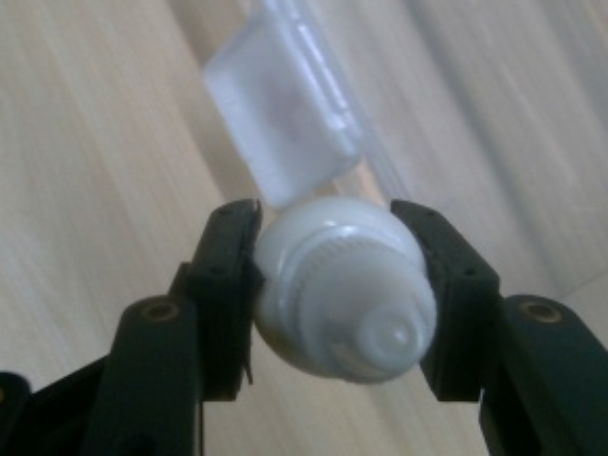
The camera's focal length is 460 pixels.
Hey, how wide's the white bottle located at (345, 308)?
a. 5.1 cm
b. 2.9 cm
b.
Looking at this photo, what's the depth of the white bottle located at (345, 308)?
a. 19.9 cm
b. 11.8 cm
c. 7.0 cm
c.
